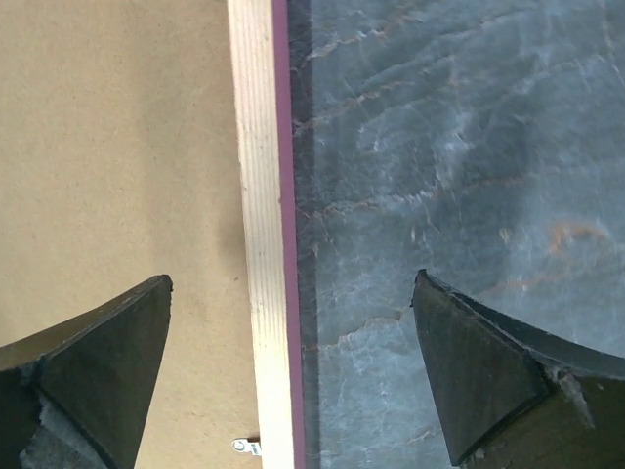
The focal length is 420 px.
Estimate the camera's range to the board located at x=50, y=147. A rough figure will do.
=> I'd say 182 mm.
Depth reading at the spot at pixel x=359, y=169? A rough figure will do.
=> Estimated at 163 mm.
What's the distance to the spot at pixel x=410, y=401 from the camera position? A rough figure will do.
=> 188 mm, roughly.
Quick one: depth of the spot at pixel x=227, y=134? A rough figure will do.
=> I'd estimate 165 mm.
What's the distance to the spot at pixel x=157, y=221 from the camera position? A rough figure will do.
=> I'd say 182 mm.
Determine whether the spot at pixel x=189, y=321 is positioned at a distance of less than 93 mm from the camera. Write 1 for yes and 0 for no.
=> 0
